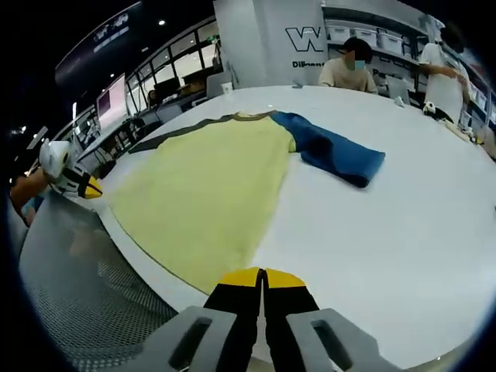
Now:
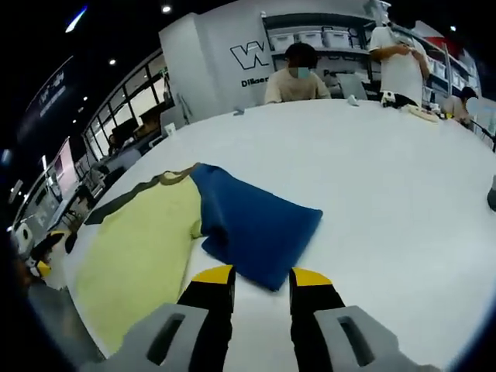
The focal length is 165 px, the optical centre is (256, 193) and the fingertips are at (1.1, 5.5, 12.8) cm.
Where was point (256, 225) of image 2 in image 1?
[341, 151]
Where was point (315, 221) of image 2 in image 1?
[380, 158]
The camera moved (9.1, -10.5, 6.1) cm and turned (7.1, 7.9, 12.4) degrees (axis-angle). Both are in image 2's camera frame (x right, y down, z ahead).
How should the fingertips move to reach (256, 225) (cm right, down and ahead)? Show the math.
In image 1: (341, 151)
Lens distortion: too large to triangulate
Depth ≈ 20.5 cm
Right of the camera ≈ 0.1 cm
Down from the camera ≈ 4.1 cm
From the fingertips = (right, down, depth) - fingertips = (0.1, 4.1, 20.5) - (1.1, 5.5, 12.8) = (-1.0, -1.4, 7.7) cm
Between the fingers? no
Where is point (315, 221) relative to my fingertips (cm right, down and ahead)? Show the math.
In image 1: (380, 158)
Lens distortion: too large to triangulate
Depth ≈ 18.7 cm
Right of the camera ≈ 7.2 cm
Down from the camera ≈ 3.3 cm
From the fingertips = (right, down, depth) - fingertips = (7.2, 3.3, 18.7) - (1.1, 5.5, 12.8) = (6.1, -2.2, 5.9) cm
Between the fingers? no
